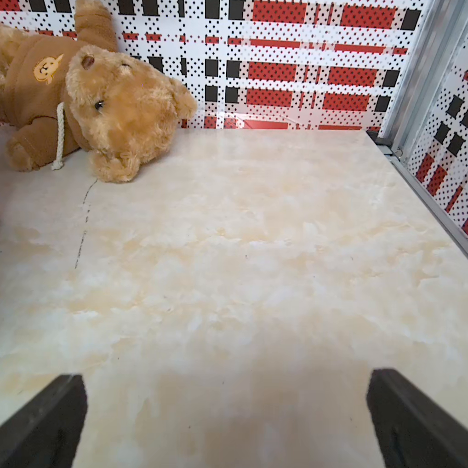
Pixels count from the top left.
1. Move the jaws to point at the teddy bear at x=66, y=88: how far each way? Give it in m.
0.167 metres left; 0.059 metres up.
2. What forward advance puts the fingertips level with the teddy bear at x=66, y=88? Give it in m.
0.283 metres.
